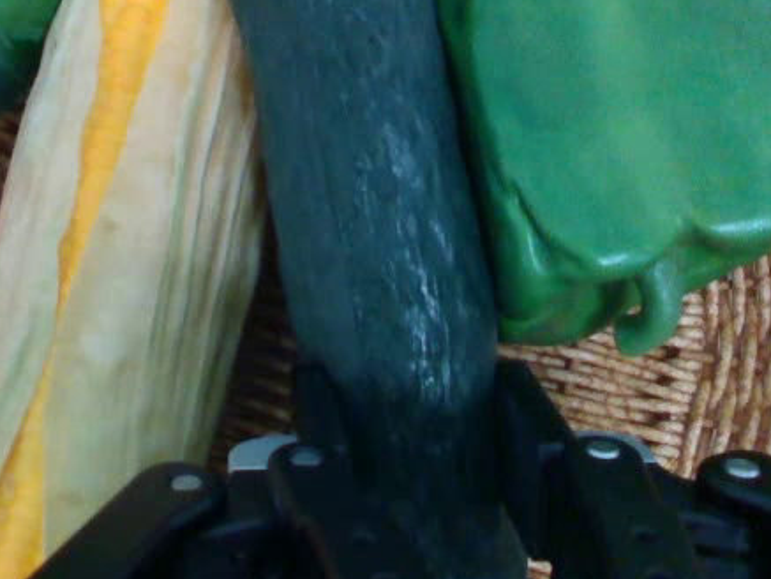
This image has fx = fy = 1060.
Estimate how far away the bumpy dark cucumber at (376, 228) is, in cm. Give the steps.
Real size: about 3.5 cm
Edge pixels: (279, 248), (474, 209)
Apparent size = sqrt((474 - 279)^2 + (248 - 209)^2) = 199 px
Depth = focal length * real size / apparent size = 1060 * 3.5 / 199 = 18.6 cm
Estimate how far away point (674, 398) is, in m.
0.234
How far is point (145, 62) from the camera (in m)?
0.193
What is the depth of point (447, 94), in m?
0.185
